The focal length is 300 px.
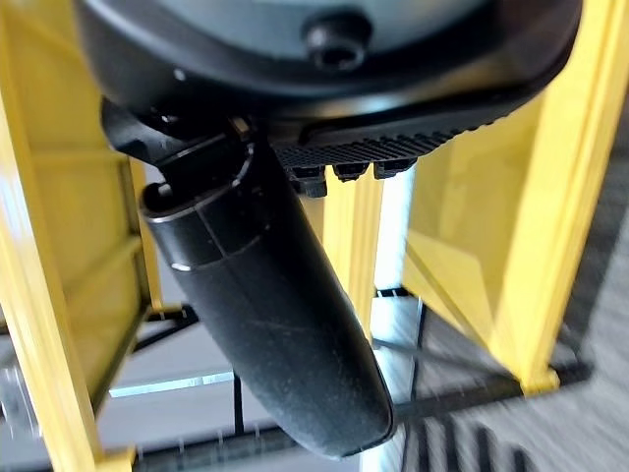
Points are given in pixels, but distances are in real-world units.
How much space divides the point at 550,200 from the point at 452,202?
0.735 feet

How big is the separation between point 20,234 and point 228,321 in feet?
1.184

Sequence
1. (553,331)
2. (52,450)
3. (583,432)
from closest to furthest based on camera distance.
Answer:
(52,450) < (553,331) < (583,432)

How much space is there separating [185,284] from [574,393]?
909 millimetres

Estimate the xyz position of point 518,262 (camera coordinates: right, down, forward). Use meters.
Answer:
(0.381, 0.032, 0.546)

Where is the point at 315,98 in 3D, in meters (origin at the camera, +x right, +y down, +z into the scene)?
(0.001, -0.027, 0.055)

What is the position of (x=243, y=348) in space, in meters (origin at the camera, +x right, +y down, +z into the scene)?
(-0.017, 0.026, 0.073)

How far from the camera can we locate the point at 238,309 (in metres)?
0.067

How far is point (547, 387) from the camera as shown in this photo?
568 mm

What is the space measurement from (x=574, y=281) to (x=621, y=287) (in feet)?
0.274

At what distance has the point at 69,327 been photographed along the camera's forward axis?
0.360 metres

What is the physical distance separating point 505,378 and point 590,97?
19.70 inches

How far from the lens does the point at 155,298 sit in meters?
0.782

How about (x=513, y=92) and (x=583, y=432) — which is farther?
(x=583, y=432)

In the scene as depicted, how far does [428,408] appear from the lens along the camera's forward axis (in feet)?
1.708

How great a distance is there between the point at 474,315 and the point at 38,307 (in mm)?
741

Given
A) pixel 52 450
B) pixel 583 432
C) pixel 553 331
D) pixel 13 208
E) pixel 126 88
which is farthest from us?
pixel 583 432

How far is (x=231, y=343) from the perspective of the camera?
0.073 m

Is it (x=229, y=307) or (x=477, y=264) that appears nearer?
(x=229, y=307)

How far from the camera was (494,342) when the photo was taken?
0.603 m

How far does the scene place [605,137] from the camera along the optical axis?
442mm

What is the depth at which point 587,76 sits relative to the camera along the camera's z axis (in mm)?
420

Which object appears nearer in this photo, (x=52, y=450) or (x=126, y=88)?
(x=126, y=88)
